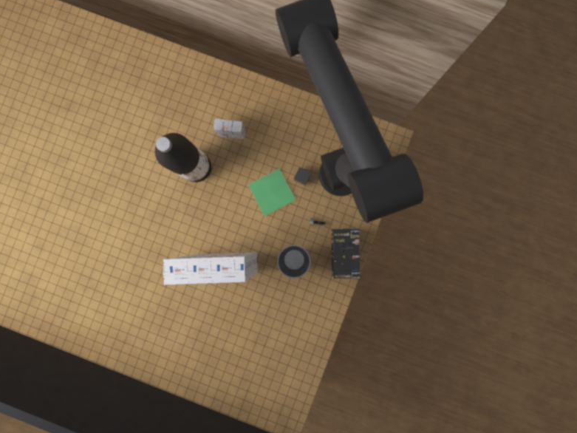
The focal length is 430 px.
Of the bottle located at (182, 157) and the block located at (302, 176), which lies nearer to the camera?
The bottle
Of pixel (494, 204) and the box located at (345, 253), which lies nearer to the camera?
The box located at (345, 253)
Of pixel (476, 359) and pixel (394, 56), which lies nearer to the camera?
Pixel (394, 56)
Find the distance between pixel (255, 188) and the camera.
About 4.1 ft
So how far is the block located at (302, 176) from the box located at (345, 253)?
About 0.8 ft
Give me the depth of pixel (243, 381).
About 4.0 ft
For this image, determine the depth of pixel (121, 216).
About 4.1 ft
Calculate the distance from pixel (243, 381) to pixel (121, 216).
About 1.9 ft
